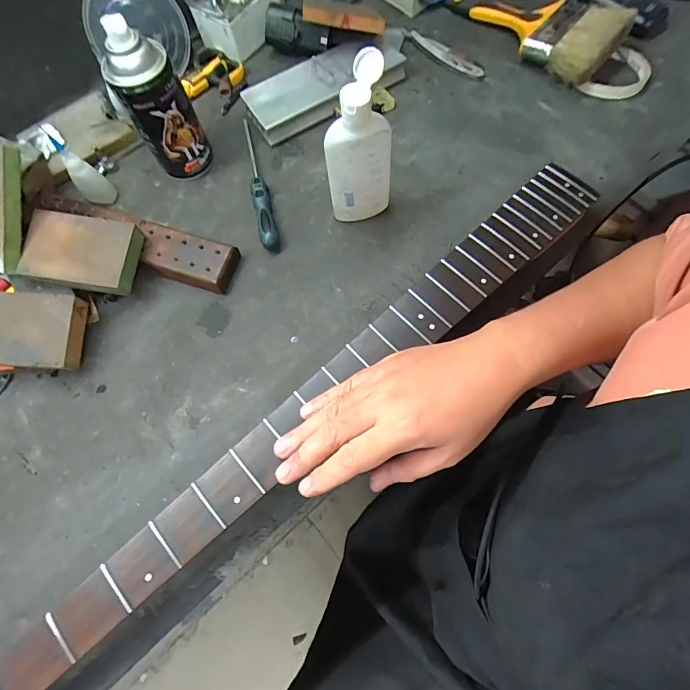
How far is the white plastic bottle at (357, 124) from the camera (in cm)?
39.0
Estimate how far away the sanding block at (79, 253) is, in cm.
40.4
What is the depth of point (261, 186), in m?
0.459
